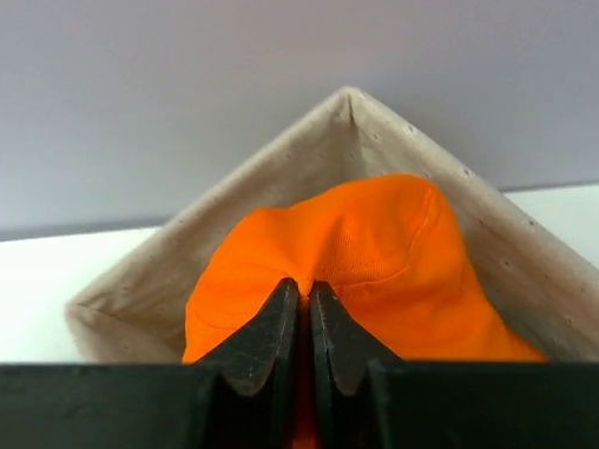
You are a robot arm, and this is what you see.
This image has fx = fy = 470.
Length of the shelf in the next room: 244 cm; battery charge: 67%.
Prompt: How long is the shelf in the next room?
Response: 244 cm

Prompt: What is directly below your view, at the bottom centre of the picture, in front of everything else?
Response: Black gripper fingers

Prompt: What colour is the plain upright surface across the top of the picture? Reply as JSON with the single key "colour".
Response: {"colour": "grey"}

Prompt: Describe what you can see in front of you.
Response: A bright orange fabric item, possibly a hat, sits inside an open beige container with fabric-like sides. The container is on a white surface with a plain grey panel behind it, and the black gripper fingers are over the orange fabric.

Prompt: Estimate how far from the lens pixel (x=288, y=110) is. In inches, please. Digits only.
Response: 14.3

